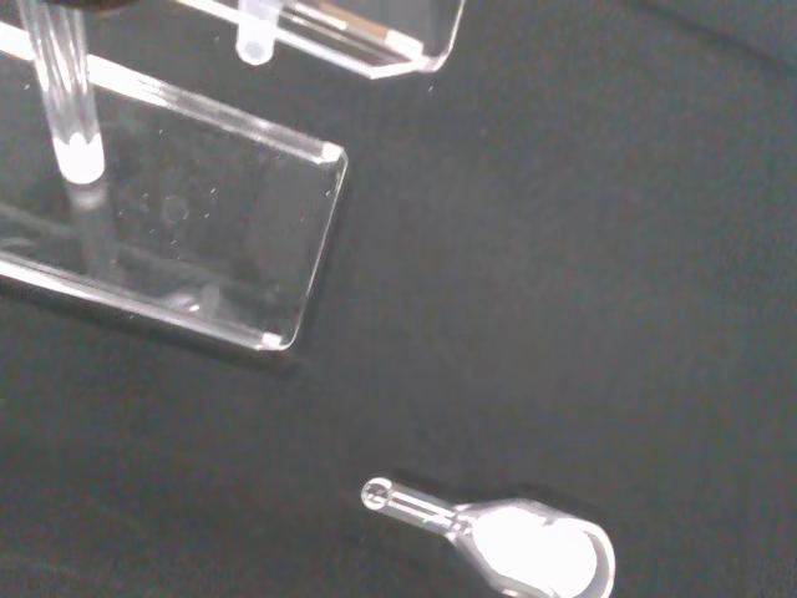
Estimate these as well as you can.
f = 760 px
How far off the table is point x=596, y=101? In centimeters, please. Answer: approximately 0.0 cm
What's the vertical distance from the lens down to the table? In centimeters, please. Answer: approximately 30.5 cm
